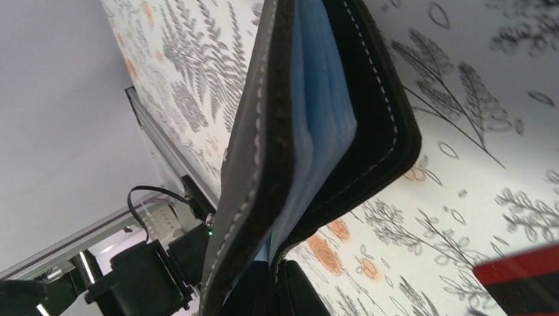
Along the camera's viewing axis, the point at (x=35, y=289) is 4.2 inches out.
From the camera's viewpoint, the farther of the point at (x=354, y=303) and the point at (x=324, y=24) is the point at (x=354, y=303).
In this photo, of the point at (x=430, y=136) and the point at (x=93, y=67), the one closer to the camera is the point at (x=430, y=136).
